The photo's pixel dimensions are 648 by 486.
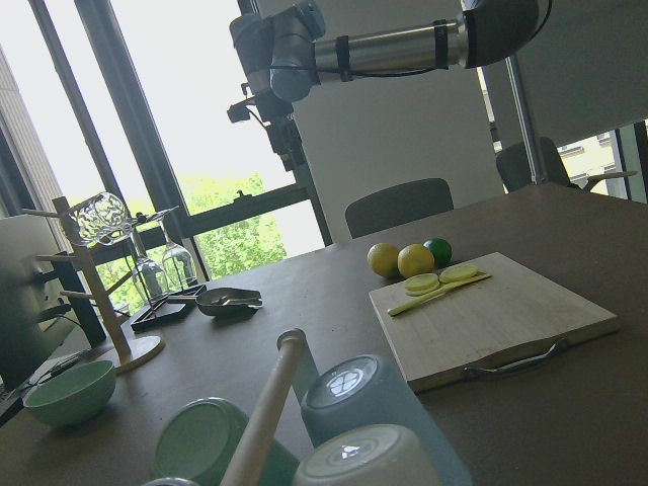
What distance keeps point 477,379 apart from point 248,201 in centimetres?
245.5

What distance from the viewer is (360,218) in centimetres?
188.7

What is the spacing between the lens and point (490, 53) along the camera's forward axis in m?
0.717

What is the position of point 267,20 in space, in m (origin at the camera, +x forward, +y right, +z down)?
(0.824, -0.099, -0.394)

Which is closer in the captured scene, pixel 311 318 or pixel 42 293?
pixel 311 318

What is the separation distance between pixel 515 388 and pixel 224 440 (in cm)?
33.0

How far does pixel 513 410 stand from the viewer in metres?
0.438

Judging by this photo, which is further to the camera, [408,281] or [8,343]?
[8,343]

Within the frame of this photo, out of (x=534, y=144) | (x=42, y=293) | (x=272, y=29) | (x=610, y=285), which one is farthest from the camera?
(x=534, y=144)

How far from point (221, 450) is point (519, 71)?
1.270m

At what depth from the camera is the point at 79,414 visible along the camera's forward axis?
2.285 ft

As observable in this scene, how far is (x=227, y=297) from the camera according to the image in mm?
1058

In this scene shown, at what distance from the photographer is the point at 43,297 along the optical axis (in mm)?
1103

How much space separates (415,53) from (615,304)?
0.464 meters

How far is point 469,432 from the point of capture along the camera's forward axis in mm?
429

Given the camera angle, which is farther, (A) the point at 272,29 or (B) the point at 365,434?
(A) the point at 272,29

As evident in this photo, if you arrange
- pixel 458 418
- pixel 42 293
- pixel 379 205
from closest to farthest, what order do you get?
pixel 458 418 → pixel 42 293 → pixel 379 205

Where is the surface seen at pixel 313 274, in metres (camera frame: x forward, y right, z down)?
(1.122, -0.026, 0.069)

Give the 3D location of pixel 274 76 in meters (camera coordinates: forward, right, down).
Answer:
(0.797, -0.084, -0.287)

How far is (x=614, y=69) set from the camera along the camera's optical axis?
2327 millimetres

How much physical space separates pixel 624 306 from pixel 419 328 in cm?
24.1

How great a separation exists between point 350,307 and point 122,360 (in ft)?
1.497

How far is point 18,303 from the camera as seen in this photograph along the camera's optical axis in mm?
985
